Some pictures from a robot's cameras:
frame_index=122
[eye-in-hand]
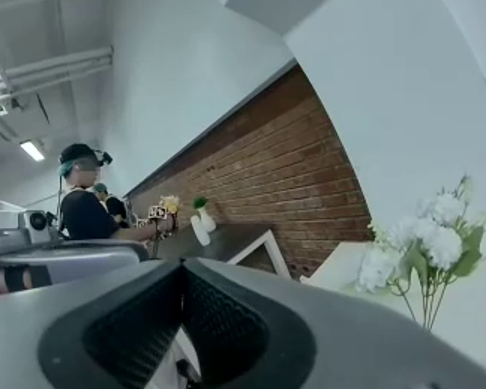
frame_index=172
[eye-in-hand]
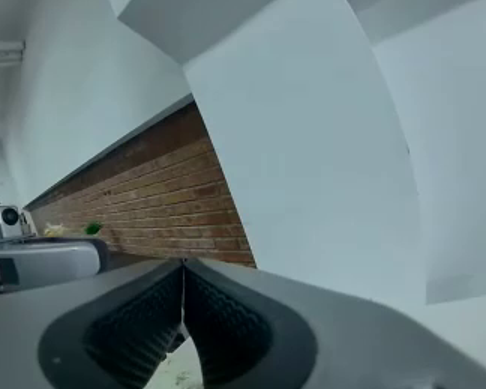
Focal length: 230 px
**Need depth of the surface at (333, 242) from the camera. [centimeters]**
46.2

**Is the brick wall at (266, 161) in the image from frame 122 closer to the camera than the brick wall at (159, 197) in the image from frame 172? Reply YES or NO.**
NO

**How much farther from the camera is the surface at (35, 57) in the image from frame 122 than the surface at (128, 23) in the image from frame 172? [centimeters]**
103.1

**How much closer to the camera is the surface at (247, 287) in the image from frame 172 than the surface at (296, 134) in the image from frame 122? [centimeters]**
84.2

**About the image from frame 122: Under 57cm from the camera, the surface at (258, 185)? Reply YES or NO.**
NO

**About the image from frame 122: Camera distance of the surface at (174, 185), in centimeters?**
211.6

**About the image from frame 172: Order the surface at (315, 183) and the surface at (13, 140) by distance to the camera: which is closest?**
surface at (315, 183)

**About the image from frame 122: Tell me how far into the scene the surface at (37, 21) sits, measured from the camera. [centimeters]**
106.4

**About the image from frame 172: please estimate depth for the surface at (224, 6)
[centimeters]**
34.2

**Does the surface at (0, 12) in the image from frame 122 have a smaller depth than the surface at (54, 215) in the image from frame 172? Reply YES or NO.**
YES

